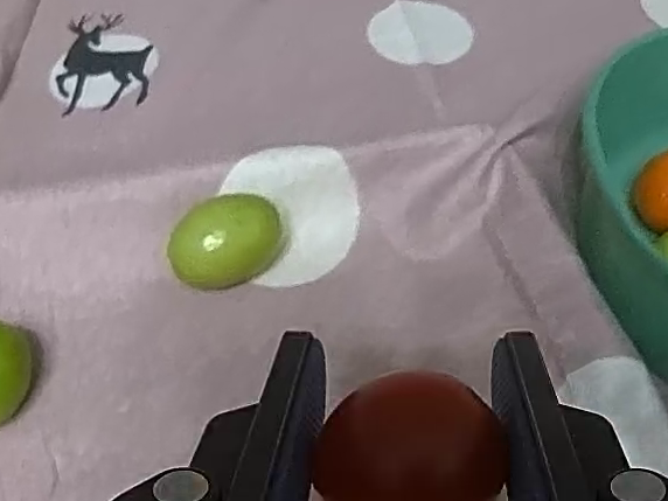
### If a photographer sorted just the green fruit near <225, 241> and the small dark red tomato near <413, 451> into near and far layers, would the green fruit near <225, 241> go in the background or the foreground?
the background

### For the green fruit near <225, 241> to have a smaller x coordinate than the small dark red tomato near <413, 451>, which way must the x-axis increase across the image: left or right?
right

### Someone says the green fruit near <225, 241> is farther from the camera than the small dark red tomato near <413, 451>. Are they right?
yes

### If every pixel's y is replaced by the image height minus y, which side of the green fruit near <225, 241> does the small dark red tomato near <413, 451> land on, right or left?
right

